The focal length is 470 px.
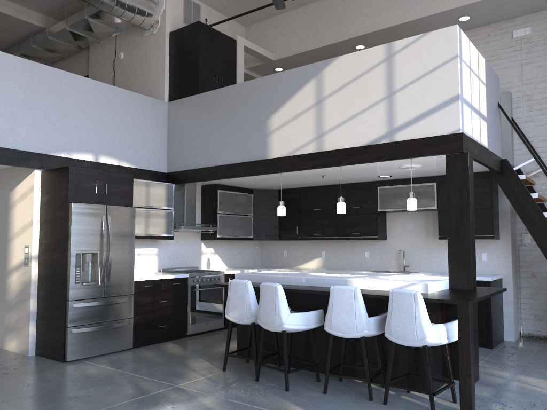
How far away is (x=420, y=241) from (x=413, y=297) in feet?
12.0

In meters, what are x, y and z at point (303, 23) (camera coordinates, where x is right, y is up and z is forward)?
(0.51, 3.26, 8.19)

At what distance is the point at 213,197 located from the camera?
25.2ft

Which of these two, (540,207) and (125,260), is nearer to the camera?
(125,260)

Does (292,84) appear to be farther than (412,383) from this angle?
Yes

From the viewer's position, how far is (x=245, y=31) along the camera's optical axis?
8.99 metres

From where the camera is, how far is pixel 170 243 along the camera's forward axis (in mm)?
7288

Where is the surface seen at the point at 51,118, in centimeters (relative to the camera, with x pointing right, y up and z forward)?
(-274, 116, 583)

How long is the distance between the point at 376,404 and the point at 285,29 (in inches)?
262

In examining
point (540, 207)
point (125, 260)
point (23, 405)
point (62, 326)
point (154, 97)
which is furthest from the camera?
point (154, 97)

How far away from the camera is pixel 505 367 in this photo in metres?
5.04

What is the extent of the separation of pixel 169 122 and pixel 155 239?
1.82 m

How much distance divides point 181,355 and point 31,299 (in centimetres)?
188

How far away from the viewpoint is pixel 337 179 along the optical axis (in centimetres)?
720

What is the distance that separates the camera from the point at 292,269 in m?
7.88

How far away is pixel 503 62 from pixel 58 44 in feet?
24.7

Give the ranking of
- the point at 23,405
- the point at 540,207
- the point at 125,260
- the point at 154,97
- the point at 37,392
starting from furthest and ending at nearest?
1. the point at 154,97
2. the point at 540,207
3. the point at 125,260
4. the point at 37,392
5. the point at 23,405

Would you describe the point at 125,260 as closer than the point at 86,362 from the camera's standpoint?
No

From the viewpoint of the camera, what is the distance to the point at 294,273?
5.67 meters

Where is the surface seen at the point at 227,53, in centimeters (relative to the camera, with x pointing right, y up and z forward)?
(-74, 254, 754)

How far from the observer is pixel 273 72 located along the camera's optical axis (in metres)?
9.13

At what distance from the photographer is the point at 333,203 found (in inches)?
306

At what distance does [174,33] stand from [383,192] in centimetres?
409
